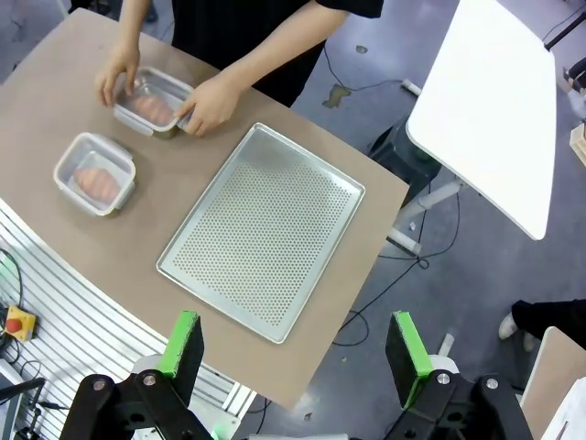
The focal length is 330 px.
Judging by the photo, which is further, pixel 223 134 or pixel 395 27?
pixel 395 27

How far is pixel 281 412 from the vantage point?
4.779 ft

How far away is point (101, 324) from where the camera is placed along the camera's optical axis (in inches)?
28.28

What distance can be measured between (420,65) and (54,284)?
248.1cm

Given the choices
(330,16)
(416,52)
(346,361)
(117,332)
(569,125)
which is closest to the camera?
(330,16)

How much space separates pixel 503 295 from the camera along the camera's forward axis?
178.3cm

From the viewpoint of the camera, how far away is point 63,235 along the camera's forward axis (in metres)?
0.621

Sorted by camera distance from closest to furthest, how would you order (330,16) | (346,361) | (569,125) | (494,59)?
(330,16), (494,59), (346,361), (569,125)

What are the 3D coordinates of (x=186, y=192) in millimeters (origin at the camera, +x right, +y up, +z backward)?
(-236, 76, -696)

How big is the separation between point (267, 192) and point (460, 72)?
0.800 metres

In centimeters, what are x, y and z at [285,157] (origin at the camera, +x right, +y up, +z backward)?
(-2.1, 16.3, -75.4)

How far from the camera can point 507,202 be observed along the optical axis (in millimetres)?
859

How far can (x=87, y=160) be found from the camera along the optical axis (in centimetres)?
66.3

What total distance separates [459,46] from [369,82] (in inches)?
40.27

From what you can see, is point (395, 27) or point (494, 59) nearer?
point (494, 59)

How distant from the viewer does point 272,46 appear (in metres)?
0.592

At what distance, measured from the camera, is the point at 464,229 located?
5.963ft

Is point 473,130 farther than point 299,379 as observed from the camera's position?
Yes

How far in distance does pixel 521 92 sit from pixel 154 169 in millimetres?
1315

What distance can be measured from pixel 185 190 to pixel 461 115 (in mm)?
828

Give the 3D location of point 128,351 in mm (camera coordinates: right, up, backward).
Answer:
(-414, -310, -717)

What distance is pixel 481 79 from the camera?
96.3 centimetres

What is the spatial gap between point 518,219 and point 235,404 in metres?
0.965
